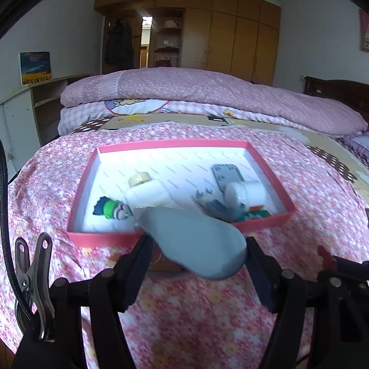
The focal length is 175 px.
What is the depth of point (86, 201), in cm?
20.5
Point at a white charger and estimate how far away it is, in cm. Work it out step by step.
Pixel: (147, 194)
Edges: (124, 197), (169, 193)
Apparent size = sqrt((169 - 124)^2 + (197 - 193)^2) = 45 px
Real size ≈ 5.7 cm
Depth = focal length * real size / apparent size = 175 * 5.7 / 45 = 22.2 cm
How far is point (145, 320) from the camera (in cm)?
12.9
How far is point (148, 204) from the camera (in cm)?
19.7
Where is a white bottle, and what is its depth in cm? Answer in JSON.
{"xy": [246, 193], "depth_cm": 20.3}
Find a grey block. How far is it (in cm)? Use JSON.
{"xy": [228, 174], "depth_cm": 27.7}
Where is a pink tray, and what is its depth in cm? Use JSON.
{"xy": [277, 187], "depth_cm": 24.2}
